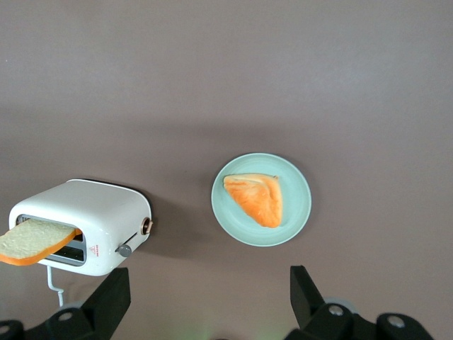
How far off is the pale green plate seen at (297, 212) from the hand's fingertips? Use a full sentence. -> The pale green plate sits 42.1 cm from the gripper's fingertips.
How far are the gripper fingertips from the toaster button? Use a full sentence. -> The toaster button sits 39.7 cm from the gripper's fingertips.
how far do the fingers have to go forward to get to the cream-white toaster
Use a full sentence. -> The gripper's remaining advance to be level with the cream-white toaster is 31.3 cm.
